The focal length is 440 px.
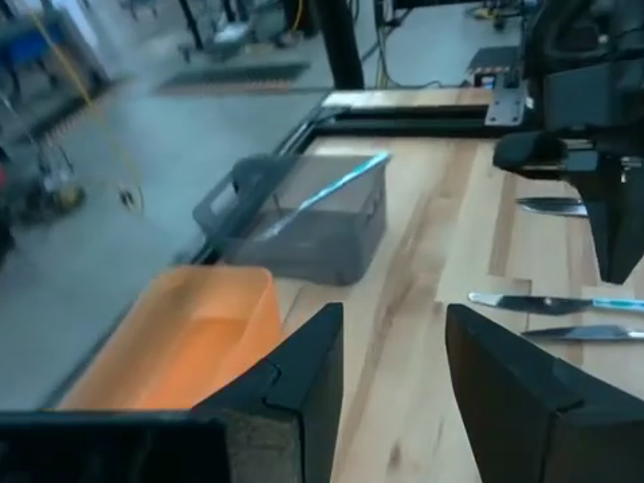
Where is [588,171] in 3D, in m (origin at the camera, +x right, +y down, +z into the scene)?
(0.171, -0.045, 0.266)

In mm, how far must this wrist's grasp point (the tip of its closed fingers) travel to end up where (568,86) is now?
209

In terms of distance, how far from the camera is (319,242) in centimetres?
44.1

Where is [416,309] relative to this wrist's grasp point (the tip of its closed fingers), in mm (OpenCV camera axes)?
(74, 46, 311)

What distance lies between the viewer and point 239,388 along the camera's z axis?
65 millimetres

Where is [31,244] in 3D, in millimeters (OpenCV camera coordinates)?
(-1665, 20, 2622)

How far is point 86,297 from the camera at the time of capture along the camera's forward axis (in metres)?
2.11

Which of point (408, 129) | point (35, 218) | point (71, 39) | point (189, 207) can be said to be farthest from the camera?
point (71, 39)

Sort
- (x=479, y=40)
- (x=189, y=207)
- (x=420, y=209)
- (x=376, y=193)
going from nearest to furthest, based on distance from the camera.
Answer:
1. (x=376, y=193)
2. (x=420, y=209)
3. (x=189, y=207)
4. (x=479, y=40)

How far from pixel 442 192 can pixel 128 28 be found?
6.39m

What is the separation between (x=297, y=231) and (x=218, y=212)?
10.5 centimetres

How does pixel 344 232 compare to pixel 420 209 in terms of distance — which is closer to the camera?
pixel 344 232

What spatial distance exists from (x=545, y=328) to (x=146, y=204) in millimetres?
2661

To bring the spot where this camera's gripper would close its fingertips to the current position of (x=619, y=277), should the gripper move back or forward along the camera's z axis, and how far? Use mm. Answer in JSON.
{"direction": "forward", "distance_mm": 159}

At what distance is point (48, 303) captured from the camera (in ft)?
7.02

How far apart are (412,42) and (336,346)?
4034 millimetres

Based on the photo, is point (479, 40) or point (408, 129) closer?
point (408, 129)

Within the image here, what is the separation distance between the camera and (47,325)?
2.02m

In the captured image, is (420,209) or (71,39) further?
(71,39)

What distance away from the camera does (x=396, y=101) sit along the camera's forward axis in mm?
774

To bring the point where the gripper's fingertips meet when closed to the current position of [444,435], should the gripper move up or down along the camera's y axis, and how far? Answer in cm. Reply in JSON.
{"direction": "down", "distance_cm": 12.6}

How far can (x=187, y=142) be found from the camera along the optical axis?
329.3 centimetres

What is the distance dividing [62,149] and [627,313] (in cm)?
419.1

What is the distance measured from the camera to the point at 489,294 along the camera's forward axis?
1.348 ft

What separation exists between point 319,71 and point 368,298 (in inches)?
148.78

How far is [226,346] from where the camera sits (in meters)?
0.44

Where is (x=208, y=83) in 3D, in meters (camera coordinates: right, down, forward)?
(-1.080, -1.516, 4.280)
